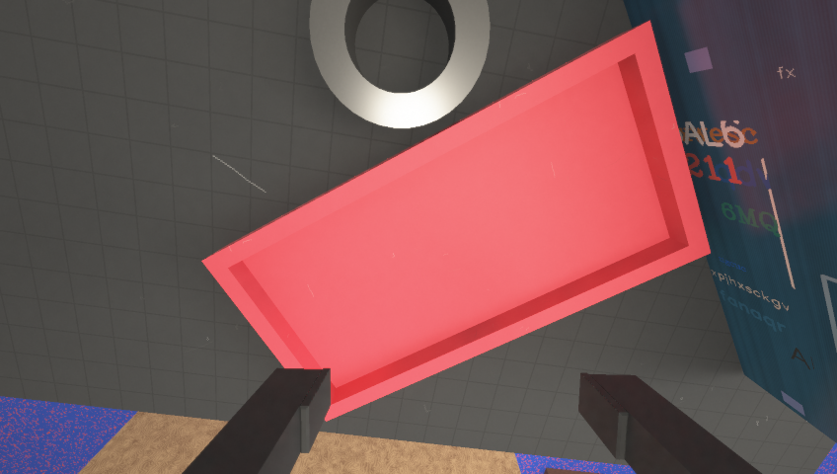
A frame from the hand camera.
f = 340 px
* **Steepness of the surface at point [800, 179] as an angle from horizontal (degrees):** 90
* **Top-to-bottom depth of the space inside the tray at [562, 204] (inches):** 0.4
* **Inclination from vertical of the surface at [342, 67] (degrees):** 90
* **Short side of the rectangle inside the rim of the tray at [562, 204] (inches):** 2.7
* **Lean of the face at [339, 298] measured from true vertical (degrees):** 90
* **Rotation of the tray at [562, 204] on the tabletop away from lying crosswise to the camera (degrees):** 27
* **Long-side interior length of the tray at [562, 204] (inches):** 5.9
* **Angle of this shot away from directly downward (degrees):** 18
